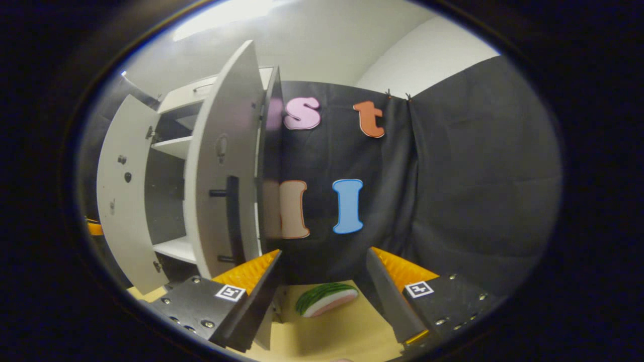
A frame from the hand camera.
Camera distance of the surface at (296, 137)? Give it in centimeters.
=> Somewhere near 76.5 cm.
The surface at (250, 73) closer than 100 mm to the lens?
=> No.
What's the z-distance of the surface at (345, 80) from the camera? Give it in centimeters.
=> It's roughly 189.2 cm from the lens.
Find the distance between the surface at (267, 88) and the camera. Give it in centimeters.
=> The surface at (267, 88) sits about 40.5 cm away.
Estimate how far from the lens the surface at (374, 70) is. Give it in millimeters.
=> Roughly 1388 mm from the viewpoint.
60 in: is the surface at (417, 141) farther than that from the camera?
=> No.
